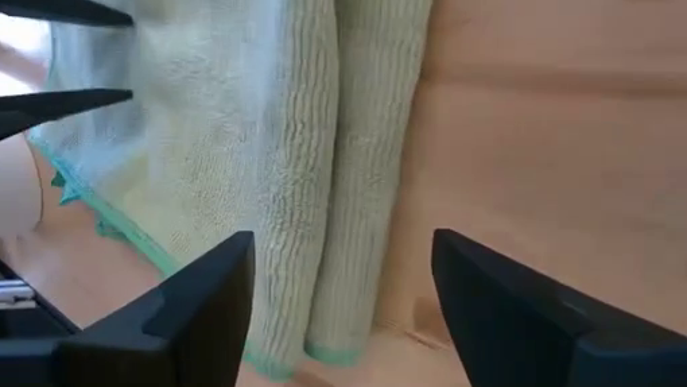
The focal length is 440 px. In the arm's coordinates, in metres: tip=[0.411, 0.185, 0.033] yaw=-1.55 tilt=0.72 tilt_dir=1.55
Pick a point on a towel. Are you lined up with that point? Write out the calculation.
Towel: at (279, 12)
Where the gripper would land if lowered straight down: (416, 205)
Gap right in the image ≈ -0.037 m
Gap up in the image ≈ 0.056 m
Image right, in the arm's axes = (cos(yaw), sin(yaw)) = (cos(-1.55), sin(-1.55)) = (0.021, -1.000)
Image up, in the arm's axes = (-sin(yaw), cos(yaw)) = (1.000, 0.021)
Move = gap right × image right + gap up × image up = -0.037 × (0.021, -1.000) + 0.056 × (1.000, 0.021) = (0.055, 0.038) m
Goal = tip + move = (0.411, 0.185) + (0.055, 0.038) = (0.466, 0.223) m
Distance to move = √(0.055² + 0.038²) = 0.067 m
Lined up (within 0.02 m)? 0.067 ≥ 0.02, so no
